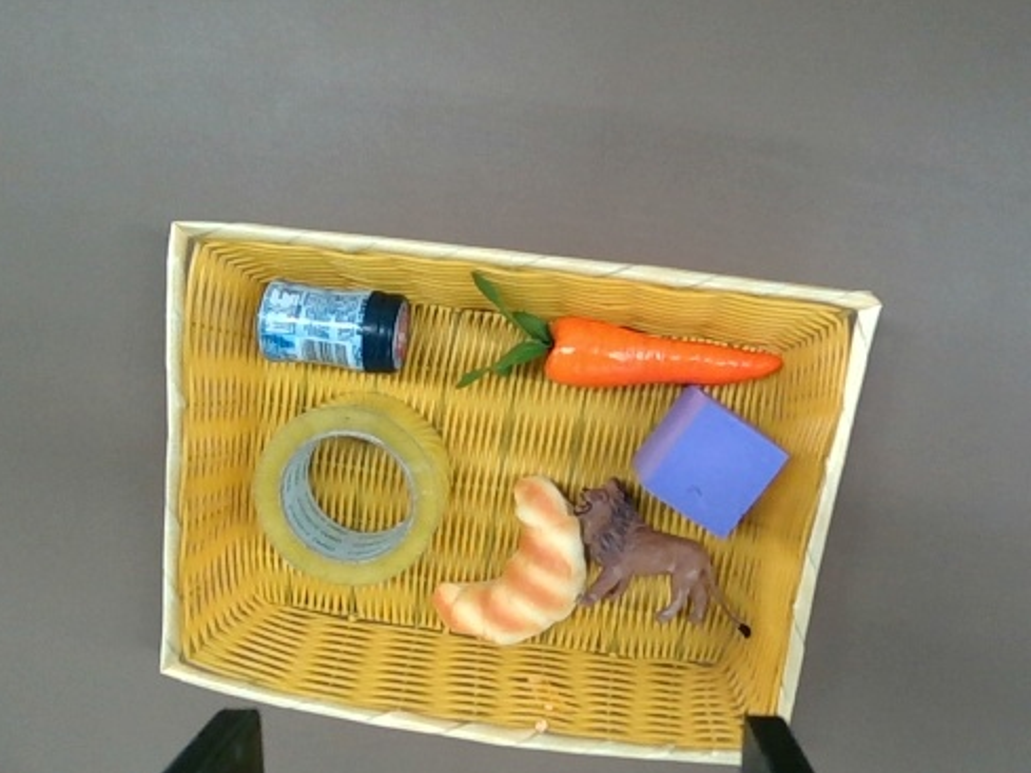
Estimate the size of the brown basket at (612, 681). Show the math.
Real size ≈ 38.0 cm
Edge pixels: (168, 462), (824, 532)
Size in the image = √((824 - 168)² + (532 - 462)²) = 660 px
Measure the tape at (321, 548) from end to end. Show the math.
Real size ≈ 11.5 cm
Edge pixels: (254, 489), (448, 489)
Size in the image = 448 - 254 = 194 px
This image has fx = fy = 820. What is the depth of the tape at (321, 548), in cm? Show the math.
Distance from the camera = focal length · real size / size in the image = 820 · 11.5 / 194 = 48.6 cm
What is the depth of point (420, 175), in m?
0.496
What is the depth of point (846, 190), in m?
0.490
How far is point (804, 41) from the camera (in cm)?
47.4
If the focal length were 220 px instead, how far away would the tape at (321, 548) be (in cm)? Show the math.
Distance from the camera = focal length · real size / size in the image = 220 · 11.5 / 194 = 13.0 cm
